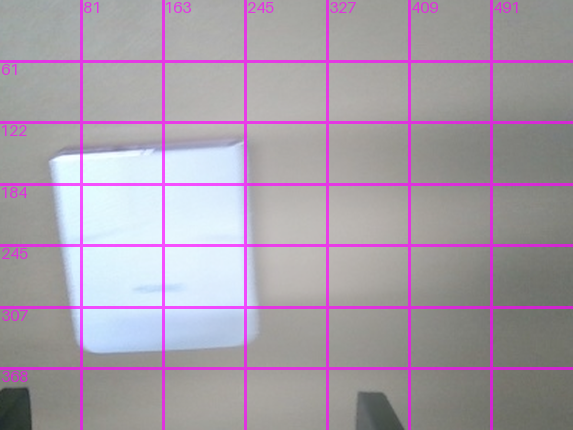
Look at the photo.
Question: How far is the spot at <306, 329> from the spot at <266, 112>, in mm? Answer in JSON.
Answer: {"estimate_mm": 93}

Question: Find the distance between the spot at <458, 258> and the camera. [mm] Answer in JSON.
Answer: {"estimate_mm": 235}

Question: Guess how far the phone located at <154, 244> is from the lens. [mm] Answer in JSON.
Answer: {"estimate_mm": 213}

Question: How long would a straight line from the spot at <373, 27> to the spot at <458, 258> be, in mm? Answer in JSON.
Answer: {"estimate_mm": 99}

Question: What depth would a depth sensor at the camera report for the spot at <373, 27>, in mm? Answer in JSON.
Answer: {"estimate_mm": 212}

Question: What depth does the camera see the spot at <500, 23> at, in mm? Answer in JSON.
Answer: {"estimate_mm": 213}

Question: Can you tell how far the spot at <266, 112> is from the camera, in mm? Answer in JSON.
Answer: {"estimate_mm": 218}

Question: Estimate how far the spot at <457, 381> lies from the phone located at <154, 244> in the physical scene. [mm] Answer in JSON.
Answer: {"estimate_mm": 143}

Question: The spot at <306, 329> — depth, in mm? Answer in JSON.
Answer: {"estimate_mm": 241}

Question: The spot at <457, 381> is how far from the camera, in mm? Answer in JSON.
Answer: {"estimate_mm": 248}

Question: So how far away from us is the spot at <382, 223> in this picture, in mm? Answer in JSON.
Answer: {"estimate_mm": 230}

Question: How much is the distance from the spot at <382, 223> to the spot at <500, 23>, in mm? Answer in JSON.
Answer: {"estimate_mm": 87}

